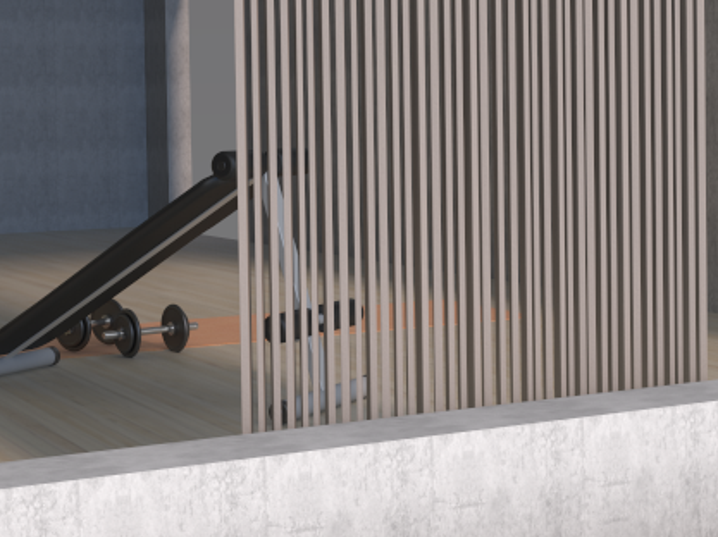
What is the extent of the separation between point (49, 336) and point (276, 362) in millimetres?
2346

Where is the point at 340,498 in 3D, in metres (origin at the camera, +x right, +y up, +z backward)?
(-0.03, -0.40, -2.70)

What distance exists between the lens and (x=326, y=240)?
2.89 m

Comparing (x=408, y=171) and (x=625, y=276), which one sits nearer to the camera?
(x=408, y=171)

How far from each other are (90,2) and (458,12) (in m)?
9.12

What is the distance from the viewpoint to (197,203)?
4.41 m

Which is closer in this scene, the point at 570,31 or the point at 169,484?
the point at 169,484

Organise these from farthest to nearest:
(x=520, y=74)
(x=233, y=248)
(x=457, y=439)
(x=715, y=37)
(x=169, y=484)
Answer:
1. (x=233, y=248)
2. (x=715, y=37)
3. (x=520, y=74)
4. (x=457, y=439)
5. (x=169, y=484)

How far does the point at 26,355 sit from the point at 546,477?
2.63 m

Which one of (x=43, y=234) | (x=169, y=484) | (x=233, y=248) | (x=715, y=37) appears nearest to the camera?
(x=169, y=484)

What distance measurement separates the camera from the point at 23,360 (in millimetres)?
5064

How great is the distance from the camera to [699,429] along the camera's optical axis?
309 cm

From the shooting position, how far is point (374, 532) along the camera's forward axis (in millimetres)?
2740

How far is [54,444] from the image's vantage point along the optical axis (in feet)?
13.0

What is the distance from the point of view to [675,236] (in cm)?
330

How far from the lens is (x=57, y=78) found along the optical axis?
1160 centimetres

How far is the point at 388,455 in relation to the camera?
9.00ft

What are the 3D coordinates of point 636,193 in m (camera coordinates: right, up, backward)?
(0.58, 0.16, -3.23)

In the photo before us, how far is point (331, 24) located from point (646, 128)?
6125 mm

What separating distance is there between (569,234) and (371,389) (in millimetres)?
543

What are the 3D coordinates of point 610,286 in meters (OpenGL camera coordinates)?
(0.52, -0.04, -3.23)

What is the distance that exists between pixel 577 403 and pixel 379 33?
0.83 metres
